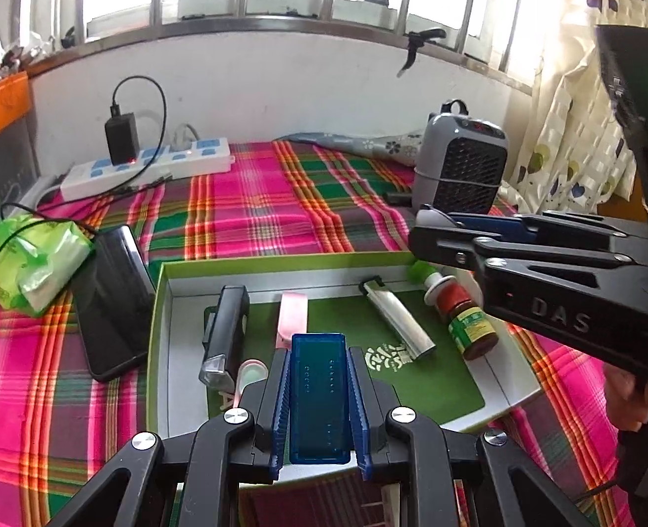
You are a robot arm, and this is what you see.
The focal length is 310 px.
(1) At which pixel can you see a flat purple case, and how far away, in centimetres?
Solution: This image doesn't seem to have a flat purple case in it.
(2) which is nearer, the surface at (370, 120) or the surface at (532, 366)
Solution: The surface at (532, 366)
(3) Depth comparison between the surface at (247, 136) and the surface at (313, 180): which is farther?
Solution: The surface at (247, 136)
